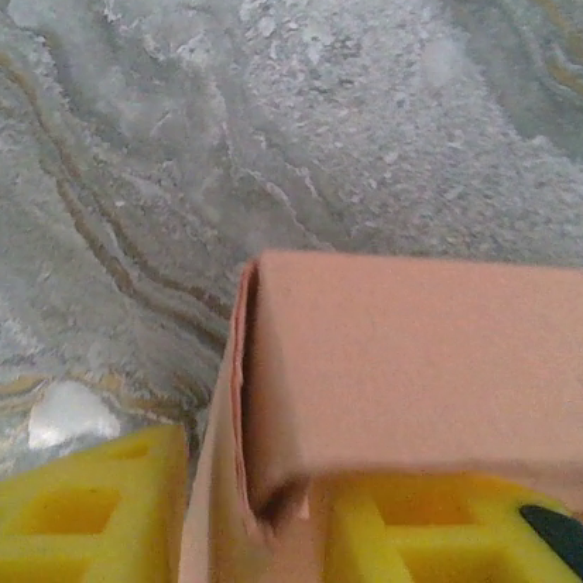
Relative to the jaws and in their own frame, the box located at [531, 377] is 4.2 centimeters right, 2.0 centimeters up and 0.4 centimeters back.
